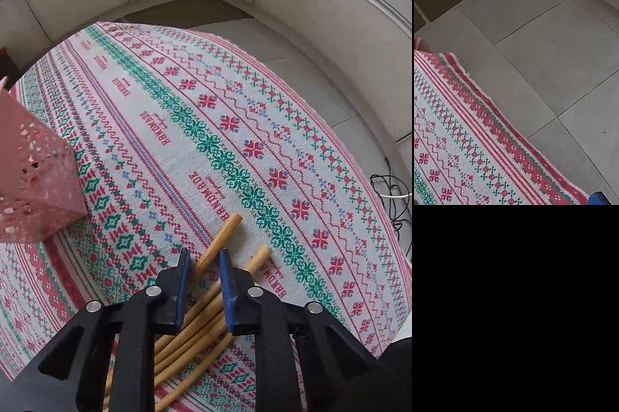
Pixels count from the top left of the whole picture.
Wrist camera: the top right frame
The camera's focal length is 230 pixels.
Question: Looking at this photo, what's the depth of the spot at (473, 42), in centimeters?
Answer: 68.3 cm.

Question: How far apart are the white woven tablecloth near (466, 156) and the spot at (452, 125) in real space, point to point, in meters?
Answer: 0.047 m.

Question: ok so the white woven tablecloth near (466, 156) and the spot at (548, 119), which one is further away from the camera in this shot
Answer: The spot at (548, 119).

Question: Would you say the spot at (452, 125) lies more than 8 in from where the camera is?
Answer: Yes.

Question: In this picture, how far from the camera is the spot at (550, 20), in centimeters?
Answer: 64.3 cm.

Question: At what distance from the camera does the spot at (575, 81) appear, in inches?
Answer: 21.2 in.

